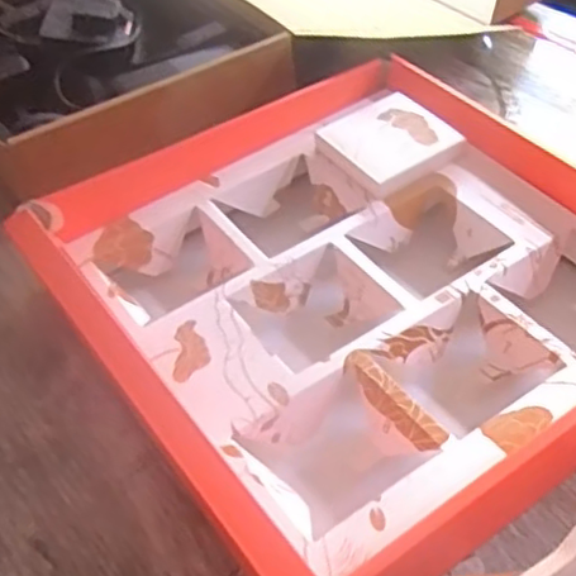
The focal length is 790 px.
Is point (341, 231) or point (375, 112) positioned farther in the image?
point (375, 112)

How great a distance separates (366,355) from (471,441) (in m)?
0.089

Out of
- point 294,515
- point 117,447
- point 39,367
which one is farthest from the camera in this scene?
point 39,367

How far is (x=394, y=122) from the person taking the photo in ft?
2.092

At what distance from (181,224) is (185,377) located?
0.161 meters

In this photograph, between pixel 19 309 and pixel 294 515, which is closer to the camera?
pixel 294 515

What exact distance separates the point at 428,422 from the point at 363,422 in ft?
0.171

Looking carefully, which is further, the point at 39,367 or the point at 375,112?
the point at 375,112

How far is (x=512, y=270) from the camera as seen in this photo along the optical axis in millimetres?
530

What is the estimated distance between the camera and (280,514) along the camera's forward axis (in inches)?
16.41

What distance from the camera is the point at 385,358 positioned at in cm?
49.8

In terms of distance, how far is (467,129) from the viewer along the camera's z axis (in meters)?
0.626

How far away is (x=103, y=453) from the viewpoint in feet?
1.684

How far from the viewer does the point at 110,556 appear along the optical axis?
461mm

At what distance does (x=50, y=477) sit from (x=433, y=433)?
9.49 inches

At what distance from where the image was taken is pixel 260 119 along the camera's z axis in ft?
2.198

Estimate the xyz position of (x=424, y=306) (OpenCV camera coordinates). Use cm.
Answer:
(9.0, 1.3, 51.3)

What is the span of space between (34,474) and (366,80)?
41.2cm

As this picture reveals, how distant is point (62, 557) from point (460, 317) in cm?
28.3

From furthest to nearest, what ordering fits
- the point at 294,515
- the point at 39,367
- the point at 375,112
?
the point at 375,112 → the point at 39,367 → the point at 294,515

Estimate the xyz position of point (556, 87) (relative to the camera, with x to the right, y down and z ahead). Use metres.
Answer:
(0.265, -0.197, 0.771)

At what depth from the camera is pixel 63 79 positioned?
0.733m

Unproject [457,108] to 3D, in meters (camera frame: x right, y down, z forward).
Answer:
(0.140, -0.146, 0.647)
